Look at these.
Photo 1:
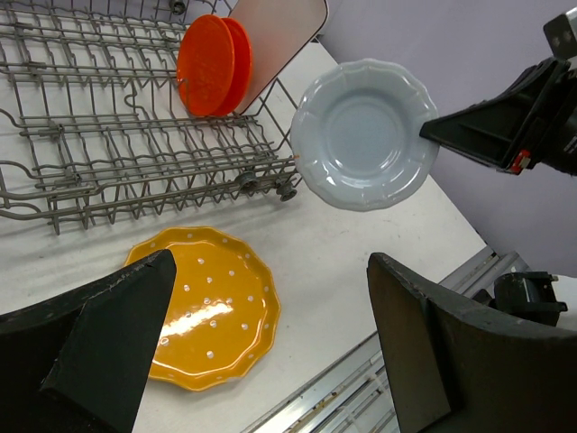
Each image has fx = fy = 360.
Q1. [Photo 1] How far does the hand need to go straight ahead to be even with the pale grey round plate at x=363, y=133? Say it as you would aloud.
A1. twenty-two centimetres

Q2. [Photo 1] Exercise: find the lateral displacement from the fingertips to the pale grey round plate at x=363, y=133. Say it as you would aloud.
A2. nine centimetres right

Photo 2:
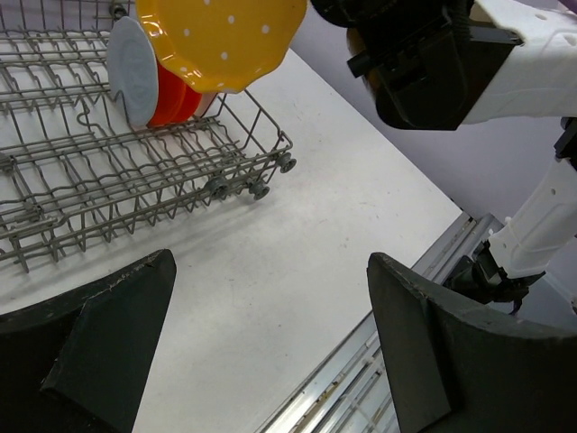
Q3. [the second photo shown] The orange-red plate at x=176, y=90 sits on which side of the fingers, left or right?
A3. left

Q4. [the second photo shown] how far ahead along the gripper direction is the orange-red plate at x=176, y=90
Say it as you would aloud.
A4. thirty-eight centimetres

